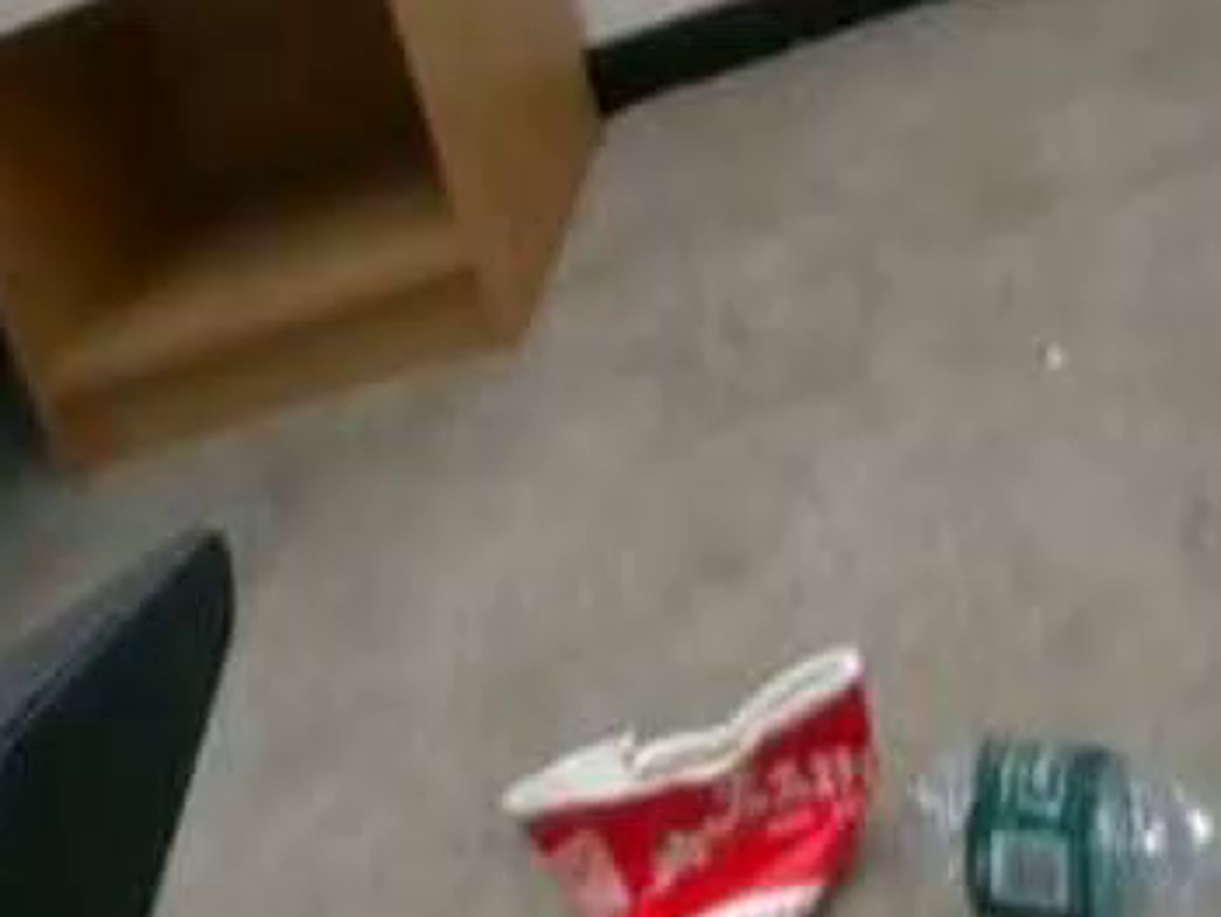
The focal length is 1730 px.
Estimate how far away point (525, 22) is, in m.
1.395
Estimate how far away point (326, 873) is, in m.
0.911
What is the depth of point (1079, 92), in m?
1.270
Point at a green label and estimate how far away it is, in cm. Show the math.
Position in the image: (1055, 796)
Opposite edges: (969, 836), (1122, 852)
Span in pixels = √((1122 - 969)² + (852 - 836)²) = 154 px
Physical span ≈ 6.0 cm
Depth = focal length × physical span / span in pixels = 1730 × 6.0 / 154 = 67.4 cm
